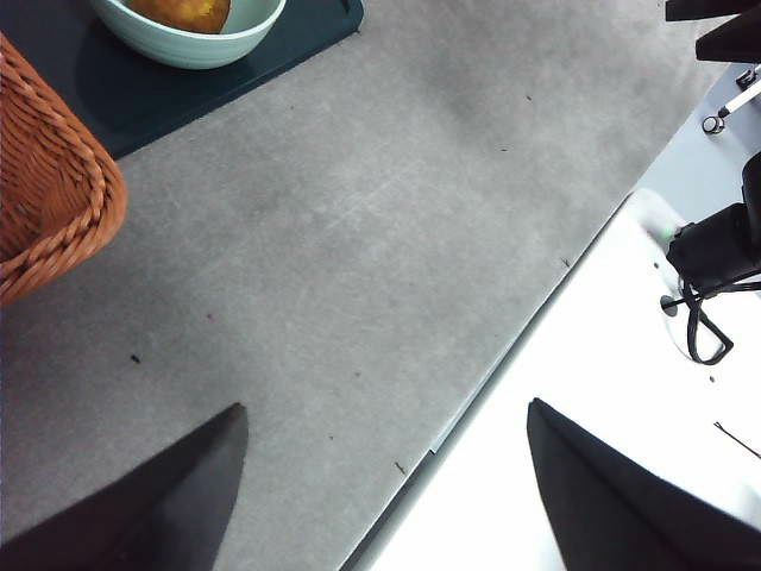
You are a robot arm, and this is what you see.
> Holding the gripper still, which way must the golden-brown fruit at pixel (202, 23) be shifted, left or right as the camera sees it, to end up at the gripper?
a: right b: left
a
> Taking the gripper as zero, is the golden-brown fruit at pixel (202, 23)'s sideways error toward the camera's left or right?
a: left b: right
a
